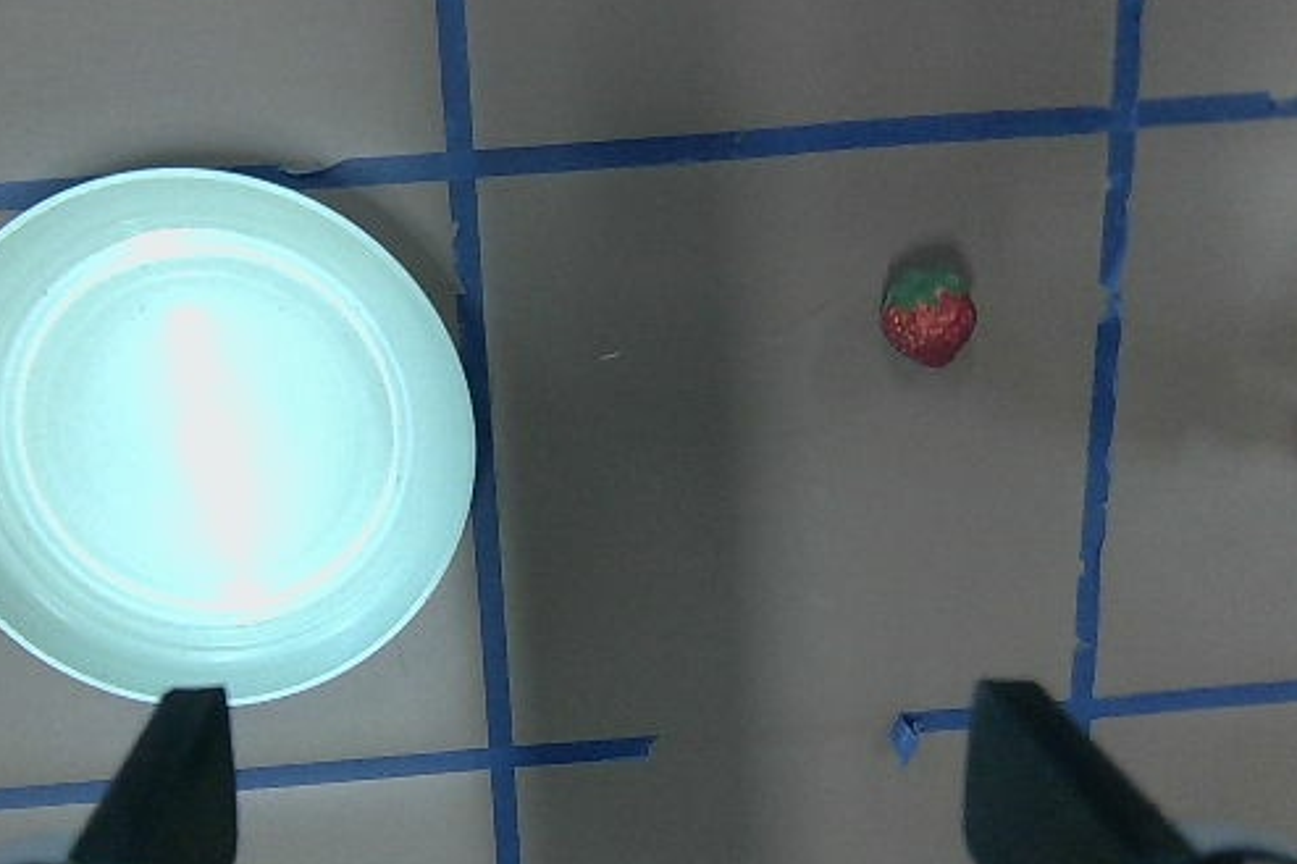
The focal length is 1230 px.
In the real world, how wide is the strawberry @ [928, 319]?
Approx. 3.1 centimetres.
In this picture, how far from the camera is the plate @ [192, 439]?
Approx. 45.0 centimetres.
